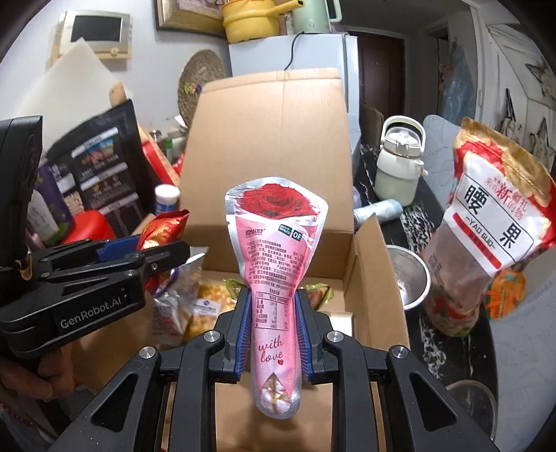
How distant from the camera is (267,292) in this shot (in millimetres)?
111

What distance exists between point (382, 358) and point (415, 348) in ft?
0.670

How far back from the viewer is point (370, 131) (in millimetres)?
814

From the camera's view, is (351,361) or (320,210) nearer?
(351,361)

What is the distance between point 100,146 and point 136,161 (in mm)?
64

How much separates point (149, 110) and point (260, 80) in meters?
0.409

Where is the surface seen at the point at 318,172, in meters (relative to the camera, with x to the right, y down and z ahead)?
(0.048, -0.064, 0.248)

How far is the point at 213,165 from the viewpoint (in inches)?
10.65

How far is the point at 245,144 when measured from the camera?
26.8 centimetres

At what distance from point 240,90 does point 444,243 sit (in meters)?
0.347

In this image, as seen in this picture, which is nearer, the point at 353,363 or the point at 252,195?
the point at 353,363

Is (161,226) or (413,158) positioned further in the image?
(413,158)

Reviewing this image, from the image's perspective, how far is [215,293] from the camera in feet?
0.810

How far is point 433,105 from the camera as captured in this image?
191.0cm

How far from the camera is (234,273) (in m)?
0.307

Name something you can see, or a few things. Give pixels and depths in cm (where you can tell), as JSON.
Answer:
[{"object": "big nut bag", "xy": [495, 223]}, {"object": "pink pouch", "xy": [276, 244], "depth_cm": 12.9}, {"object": "steel bowl", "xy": [411, 275], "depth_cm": 24.0}]

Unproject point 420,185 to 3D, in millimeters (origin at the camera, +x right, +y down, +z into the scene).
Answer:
(395, -118, 500)

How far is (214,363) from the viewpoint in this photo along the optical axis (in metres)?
0.063
